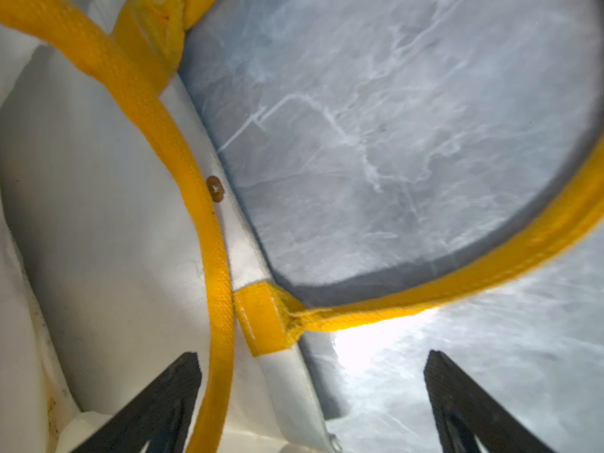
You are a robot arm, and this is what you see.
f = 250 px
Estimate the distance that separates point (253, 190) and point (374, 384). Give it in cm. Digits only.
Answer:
12.3
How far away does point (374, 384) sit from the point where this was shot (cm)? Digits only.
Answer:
14.5
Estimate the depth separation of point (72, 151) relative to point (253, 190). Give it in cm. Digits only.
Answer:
3.4
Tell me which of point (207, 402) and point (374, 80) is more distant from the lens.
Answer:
point (207, 402)
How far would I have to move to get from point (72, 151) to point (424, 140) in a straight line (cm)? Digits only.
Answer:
21.3
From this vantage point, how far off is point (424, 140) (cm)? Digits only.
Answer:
10.7
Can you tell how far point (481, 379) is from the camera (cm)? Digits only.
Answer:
12.5
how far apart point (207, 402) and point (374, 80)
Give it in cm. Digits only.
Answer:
17.9
